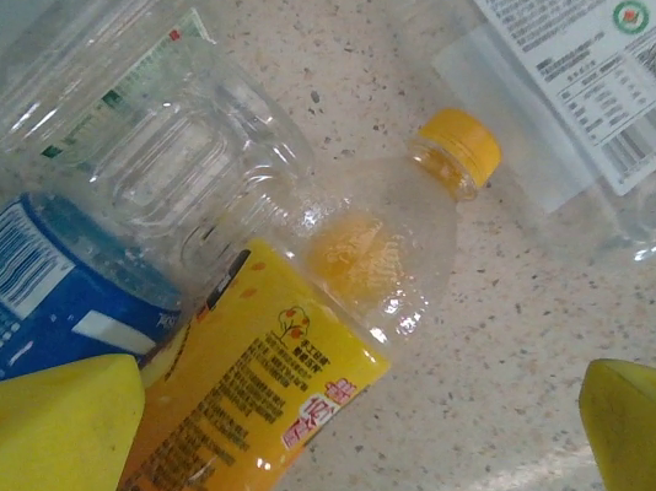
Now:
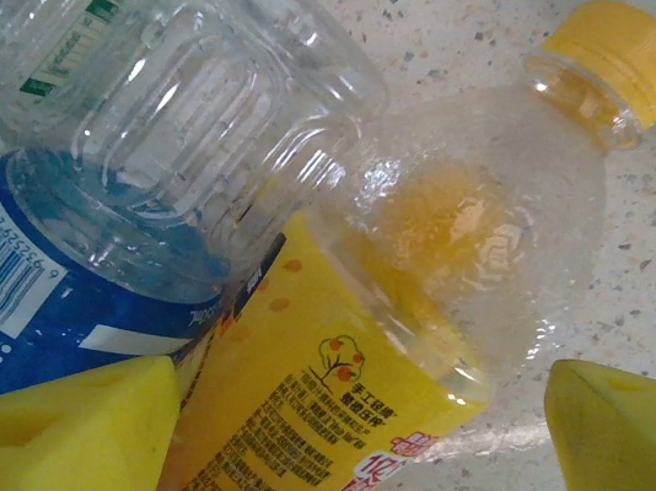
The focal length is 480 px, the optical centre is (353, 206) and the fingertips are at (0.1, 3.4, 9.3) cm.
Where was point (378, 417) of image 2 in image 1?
[318, 365]
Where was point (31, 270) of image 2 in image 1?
[47, 264]
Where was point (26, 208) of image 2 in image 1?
[46, 220]
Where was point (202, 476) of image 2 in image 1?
[186, 422]
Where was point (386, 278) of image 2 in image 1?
[321, 274]
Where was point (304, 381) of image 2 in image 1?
[267, 341]
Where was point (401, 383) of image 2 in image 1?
[333, 338]
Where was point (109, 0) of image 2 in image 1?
[117, 93]
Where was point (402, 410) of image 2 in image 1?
[333, 359]
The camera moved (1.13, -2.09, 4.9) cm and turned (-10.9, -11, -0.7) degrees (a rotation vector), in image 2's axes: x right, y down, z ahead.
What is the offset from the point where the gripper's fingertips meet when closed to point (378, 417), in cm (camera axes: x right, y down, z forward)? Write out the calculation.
In image 1: (318, 365)
Lens distortion: small
Without the rotation = (318, 365) rotated by (10.9, 11, 0.7) degrees = (409, 269)
Disparity in y = 269 − 417 = -148 px
Pixels from centre = 269 − 206 = 63 px
Depth = (focal length × move down − pixels from centre × move ahead) / disparity = (480 × (-2.09) − 63 × 4.9) / (-148) = (-1003.2 − 308.7) / (-148) = -1311.9 / (-148) = 8.9 cm
Right of the camera = (x − centre x) × depth / focal length = (378 − 353) × 8.9 / 480 = 0.5 cm
Down from the camera = (y − centre y) × depth / focal length = (417 − 206) × 8.9 / 480 = 3.9 cm
From the fingertips = (right, down, depth) − fingertips = (0.5, 3.9, 8.9) − (0.1, 3.4, 9.3) = (0.4, 0.5, -0.4) cm
Is that point where the fingertips would close? yes
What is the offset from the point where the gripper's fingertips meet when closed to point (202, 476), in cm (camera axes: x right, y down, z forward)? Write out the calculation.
In image 1: (186, 422)
Lens distortion: small
Without the rotation = (186, 422) rotated by (10.9, 11, 0.7) degrees = (289, 311)
Disparity in y = 311 − 476 = -165 px
Pixels from centre = 311 − 206 = 105 px
Depth = (focal length × move down − pixels from centre × move ahead) / disparity = (480 × (-2.09) − 105 × 4.9) / (-165) = (-1003.2 − 514.5) / (-165) = -1517.7 / (-165) = 9.2 cm
Right of the camera = (x − centre x) × depth / focal length = (202 − 353) × 9.2 / 480 = -2.9 cm
Down from the camera = (y − centre y) × depth / focal length = (476 − 206) × 9.2 / 480 = 5.2 cm
From the fingertips = (right, down, depth) − fingertips = (-2.9, 5.2, 9.2) − (0.1, 3.4, 9.3) = (-3.0, 1.8, -0.1) cm
Is that point where the fingertips would close? maybe
